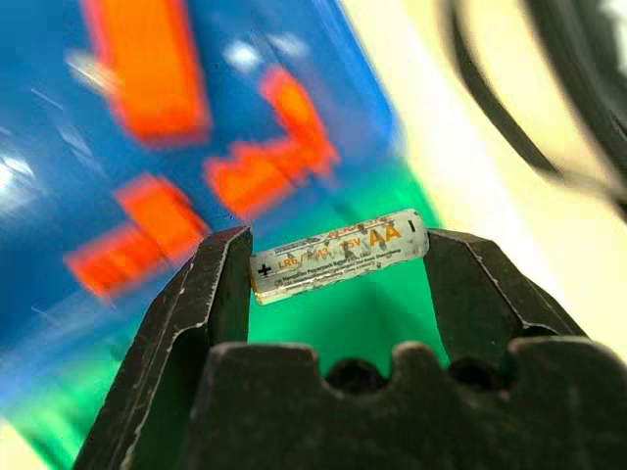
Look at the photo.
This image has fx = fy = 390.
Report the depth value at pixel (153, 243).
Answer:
I'd say 6.6 inches.
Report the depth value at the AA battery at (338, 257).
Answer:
I'd say 3.8 inches.
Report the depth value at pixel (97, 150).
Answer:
I'd say 6.5 inches.
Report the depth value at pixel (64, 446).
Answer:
I'd say 5.8 inches.
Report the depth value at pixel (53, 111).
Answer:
I'd say 6.3 inches.
